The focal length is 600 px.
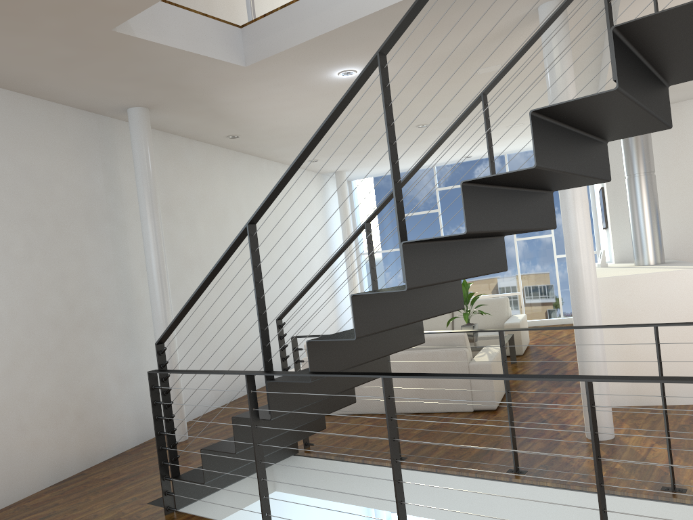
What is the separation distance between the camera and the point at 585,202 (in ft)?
10.7

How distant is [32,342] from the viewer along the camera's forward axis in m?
3.60

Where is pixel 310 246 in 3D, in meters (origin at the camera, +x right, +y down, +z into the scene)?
(-0.45, -0.36, 7.56)

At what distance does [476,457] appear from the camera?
324 cm

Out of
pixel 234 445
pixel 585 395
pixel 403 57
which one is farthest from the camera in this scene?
pixel 403 57

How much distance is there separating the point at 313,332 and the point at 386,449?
3874mm

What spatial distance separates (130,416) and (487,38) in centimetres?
351

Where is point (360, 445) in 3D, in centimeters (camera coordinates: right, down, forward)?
(9, 105, 369)

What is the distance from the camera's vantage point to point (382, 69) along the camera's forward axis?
208cm

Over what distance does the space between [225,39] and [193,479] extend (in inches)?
98.2

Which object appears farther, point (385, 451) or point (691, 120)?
point (691, 120)

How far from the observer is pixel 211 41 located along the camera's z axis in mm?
3501

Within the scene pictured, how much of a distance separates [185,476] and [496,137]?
5392 millimetres

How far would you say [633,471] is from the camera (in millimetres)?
2795

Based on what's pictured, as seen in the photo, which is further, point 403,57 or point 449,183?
point 449,183

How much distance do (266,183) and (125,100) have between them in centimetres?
262

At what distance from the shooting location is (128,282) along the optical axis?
4.42 m

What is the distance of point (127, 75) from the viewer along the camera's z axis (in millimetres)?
3621

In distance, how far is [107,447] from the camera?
407 centimetres

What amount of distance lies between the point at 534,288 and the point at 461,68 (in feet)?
15.5

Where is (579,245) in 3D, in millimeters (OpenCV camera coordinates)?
(1267, -164, 3261)

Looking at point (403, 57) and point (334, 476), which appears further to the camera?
point (403, 57)

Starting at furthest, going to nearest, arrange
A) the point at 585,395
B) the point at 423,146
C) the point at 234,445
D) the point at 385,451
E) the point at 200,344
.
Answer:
1. the point at 423,146
2. the point at 200,344
3. the point at 385,451
4. the point at 585,395
5. the point at 234,445
